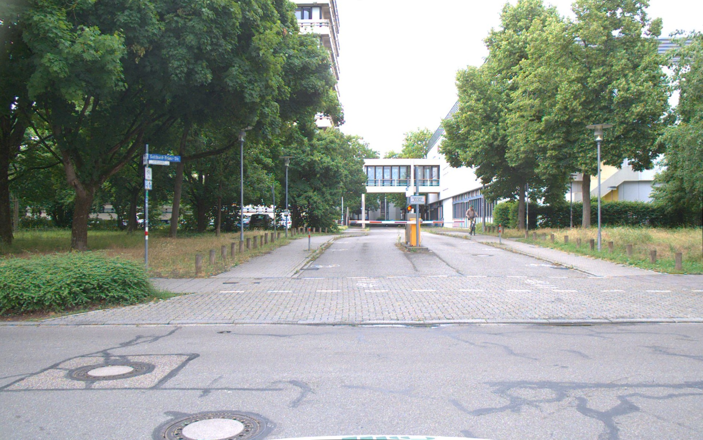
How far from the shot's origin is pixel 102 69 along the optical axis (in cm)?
1321

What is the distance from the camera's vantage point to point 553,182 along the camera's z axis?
35.4 meters

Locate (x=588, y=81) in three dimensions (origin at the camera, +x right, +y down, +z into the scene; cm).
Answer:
(1081, -599, 2767)

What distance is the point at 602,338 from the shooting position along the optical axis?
792 cm

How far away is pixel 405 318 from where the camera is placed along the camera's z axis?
962cm

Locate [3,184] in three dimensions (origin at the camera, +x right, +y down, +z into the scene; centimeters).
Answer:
(-1338, -115, 2237)

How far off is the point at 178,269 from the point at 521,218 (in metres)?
25.9

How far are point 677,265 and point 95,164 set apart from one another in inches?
678

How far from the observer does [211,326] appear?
29.6ft

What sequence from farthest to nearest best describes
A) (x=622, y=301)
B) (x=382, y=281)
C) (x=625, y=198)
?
(x=625, y=198) → (x=382, y=281) → (x=622, y=301)

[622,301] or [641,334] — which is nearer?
[641,334]

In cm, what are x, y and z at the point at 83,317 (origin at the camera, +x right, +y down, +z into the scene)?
(-454, 159, 981)

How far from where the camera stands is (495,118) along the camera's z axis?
1351 inches

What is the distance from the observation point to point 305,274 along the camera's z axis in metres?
15.4

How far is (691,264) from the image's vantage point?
1594cm

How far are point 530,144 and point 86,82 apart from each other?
70.5ft

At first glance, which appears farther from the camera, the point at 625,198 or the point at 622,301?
the point at 625,198

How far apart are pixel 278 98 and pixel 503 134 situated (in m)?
17.8

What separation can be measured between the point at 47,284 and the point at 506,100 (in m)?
30.8

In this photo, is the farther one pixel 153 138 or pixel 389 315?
pixel 153 138

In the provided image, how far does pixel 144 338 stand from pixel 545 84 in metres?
25.8

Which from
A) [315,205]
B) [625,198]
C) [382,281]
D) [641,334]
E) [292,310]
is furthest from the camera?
[625,198]

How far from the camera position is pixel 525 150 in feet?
100
